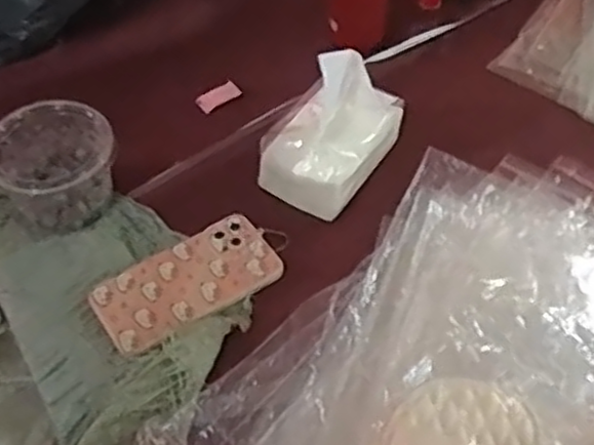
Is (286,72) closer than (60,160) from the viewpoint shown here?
No

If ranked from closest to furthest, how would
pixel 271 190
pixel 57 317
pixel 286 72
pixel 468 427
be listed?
pixel 468 427 < pixel 57 317 < pixel 271 190 < pixel 286 72

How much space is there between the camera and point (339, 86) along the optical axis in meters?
0.664

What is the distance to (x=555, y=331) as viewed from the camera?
572mm

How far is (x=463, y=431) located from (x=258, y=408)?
0.153 meters

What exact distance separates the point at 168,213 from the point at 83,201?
85mm

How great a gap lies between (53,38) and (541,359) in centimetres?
60.1

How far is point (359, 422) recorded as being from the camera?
541mm

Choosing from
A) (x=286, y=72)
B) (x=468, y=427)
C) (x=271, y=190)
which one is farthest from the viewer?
(x=286, y=72)

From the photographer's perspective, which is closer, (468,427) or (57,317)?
(468,427)

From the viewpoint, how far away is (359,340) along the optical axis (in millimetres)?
590

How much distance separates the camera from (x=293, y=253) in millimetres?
668

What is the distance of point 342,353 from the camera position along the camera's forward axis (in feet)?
1.918

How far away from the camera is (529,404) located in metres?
0.547

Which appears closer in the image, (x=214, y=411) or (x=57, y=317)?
(x=214, y=411)

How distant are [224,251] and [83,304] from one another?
0.423ft

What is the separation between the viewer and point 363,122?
68.9 cm

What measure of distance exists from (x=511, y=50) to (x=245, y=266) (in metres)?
0.416

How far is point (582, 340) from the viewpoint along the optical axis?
0.571m

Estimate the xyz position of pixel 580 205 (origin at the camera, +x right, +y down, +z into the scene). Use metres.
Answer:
(0.259, -0.015, 0.678)

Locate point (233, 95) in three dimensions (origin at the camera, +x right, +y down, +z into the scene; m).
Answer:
(-0.069, -0.137, 0.787)

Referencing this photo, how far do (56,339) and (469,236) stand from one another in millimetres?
355

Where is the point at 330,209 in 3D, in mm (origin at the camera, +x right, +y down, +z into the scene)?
(31, -12, 681)
